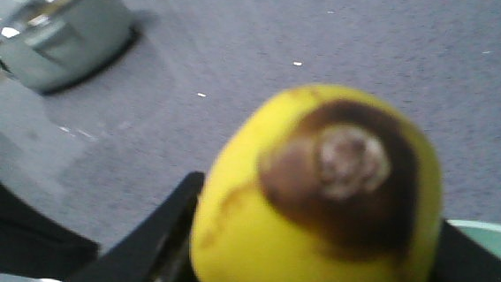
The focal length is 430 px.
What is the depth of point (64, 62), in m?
0.805
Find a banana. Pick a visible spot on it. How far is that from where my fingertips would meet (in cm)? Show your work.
Where the fingertips would meet: at (291, 202), depth: about 11.7 cm
Banana: at (292, 251), depth: about 6.4 cm
Ahead = object depth - fingertip depth = 6.4 - 11.7 = -5.3 cm
Right of the fingertips: about -0.1 cm
Down from the fingertips: about -0.7 cm
Distance = sqrt(ahead^2 + right^2 + down^2) = sqrt((-5.3)^2 + (-0.1)^2 + (-0.7)^2) = 5.3 cm
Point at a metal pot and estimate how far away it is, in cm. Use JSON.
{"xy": [62, 26], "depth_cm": 77.8}
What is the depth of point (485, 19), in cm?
50.6
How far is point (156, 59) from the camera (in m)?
0.781
